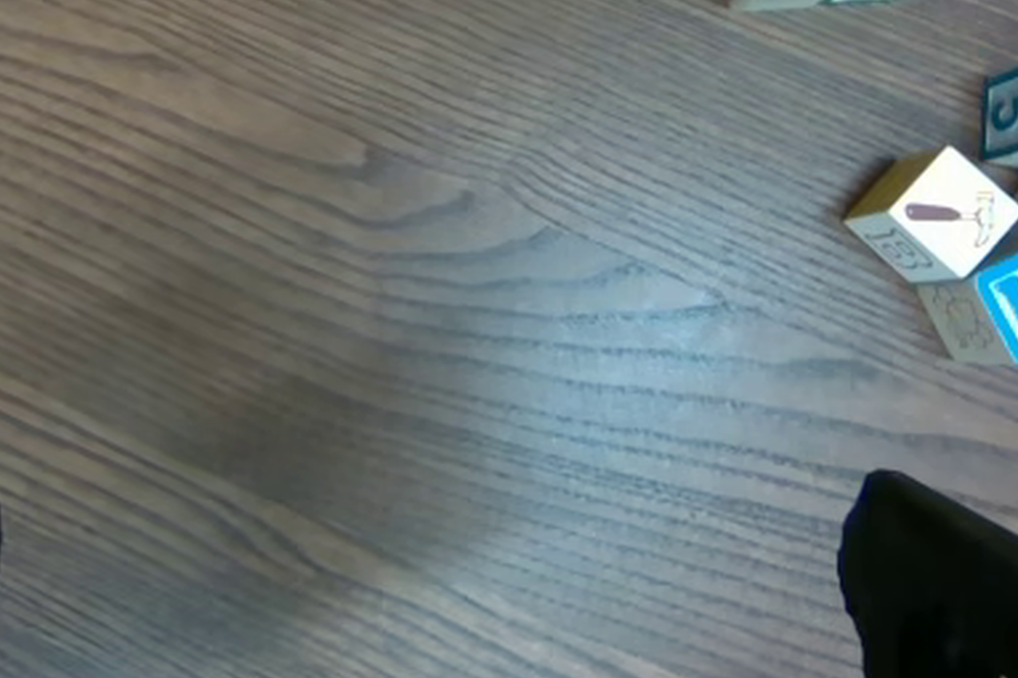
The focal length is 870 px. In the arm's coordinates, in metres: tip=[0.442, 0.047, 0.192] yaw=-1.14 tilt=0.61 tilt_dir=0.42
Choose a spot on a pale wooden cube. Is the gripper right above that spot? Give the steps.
Pale wooden cube: at (934, 214)
Going straight down, the gripper lands at: (378, 408)
Offset right in the picture: about 0.172 m
Offset up in the picture: about 0.062 m
Picture right, in the arm's axes = (cos(yaw), sin(yaw)) = (cos(-1.14), sin(-1.14)) = (0.418, -0.909)
Picture up, in the arm's axes = (-sin(yaw), cos(yaw)) = (0.909, 0.418)
Move = offset right * picture right + offset up * picture up = 0.172 * (0.418, -0.909) + 0.062 * (0.909, 0.418) = (0.128, -0.130) m
Goal = tip + move = (0.442, 0.047) + (0.128, -0.130) = (0.570, -0.083) m
Length of the move = sqrt(0.128^2 + (-0.130)^2) = 0.182 m
Lined up (within 0.02 m)? 0.182 >= 0.02, so no
